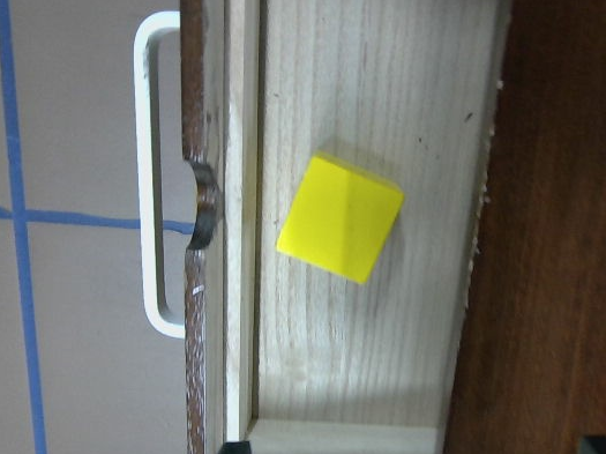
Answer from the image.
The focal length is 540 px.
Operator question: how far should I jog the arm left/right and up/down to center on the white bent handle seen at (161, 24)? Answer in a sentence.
Shift 10.9 cm to the left and 15.4 cm up.
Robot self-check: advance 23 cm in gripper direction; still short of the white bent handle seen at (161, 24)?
no
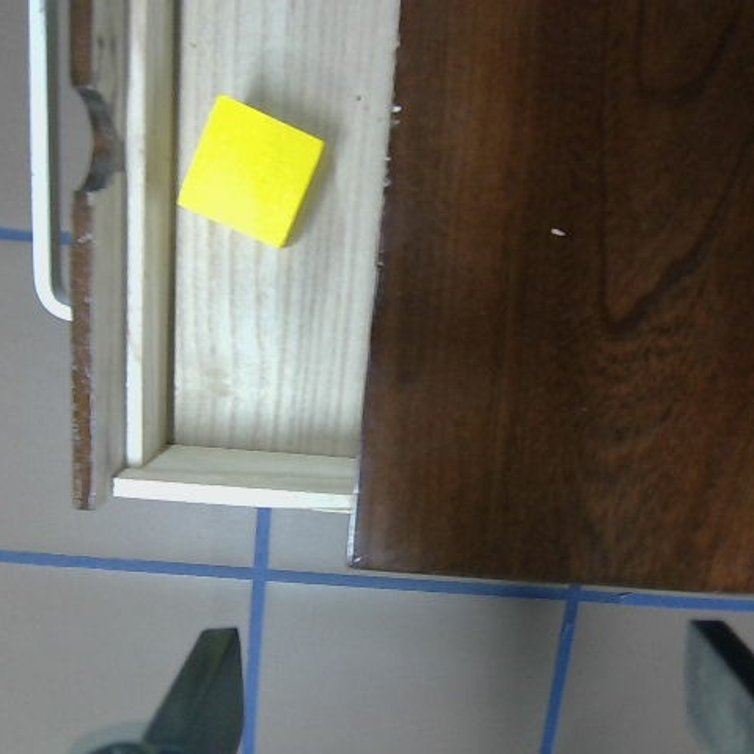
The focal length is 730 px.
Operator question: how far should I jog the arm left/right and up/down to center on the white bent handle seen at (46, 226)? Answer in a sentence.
Shift 17.7 cm to the left and 10.7 cm up.
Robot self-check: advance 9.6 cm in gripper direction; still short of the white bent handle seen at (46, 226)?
yes
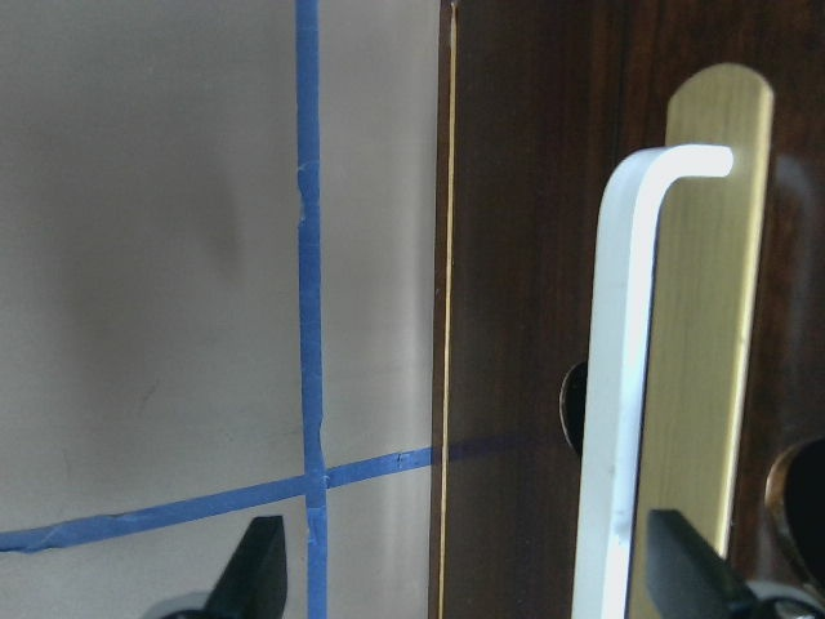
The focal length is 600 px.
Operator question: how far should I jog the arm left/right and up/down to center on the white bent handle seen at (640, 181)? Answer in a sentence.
Shift 4.1 cm to the right and 9.0 cm up.
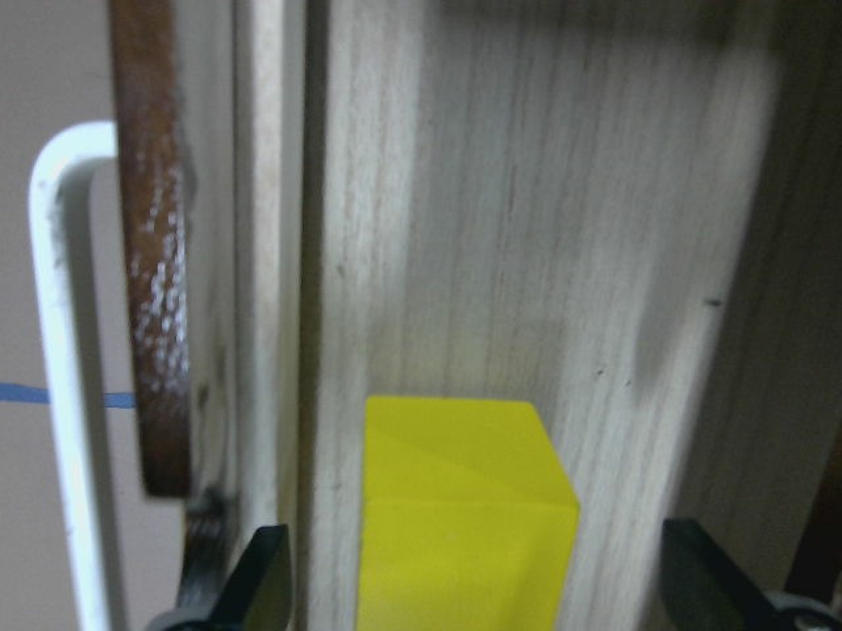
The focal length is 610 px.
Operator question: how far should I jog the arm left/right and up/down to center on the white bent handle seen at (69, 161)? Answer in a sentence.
Shift 8.6 cm to the left and 9.3 cm up.
